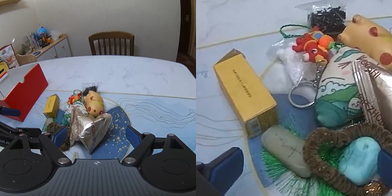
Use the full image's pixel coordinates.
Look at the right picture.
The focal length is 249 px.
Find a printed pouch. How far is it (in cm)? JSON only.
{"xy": [337, 93], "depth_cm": 20.4}
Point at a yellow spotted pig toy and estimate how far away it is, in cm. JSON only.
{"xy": [374, 43], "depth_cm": 23.0}
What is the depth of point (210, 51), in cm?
26.7
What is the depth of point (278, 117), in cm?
20.8
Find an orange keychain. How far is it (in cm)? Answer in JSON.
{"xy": [314, 46], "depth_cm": 22.6}
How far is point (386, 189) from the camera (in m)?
0.18
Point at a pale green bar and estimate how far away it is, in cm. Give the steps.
Pixel: (284, 149)
Edge pixels: (280, 162), (301, 138)
Apparent size = √((301 - 280)² + (162 - 138)²) = 32 px
Real size ≈ 2.5 cm
Distance = focal length × real size / apparent size = 249 × 2.5 / 32 = 19.5 cm
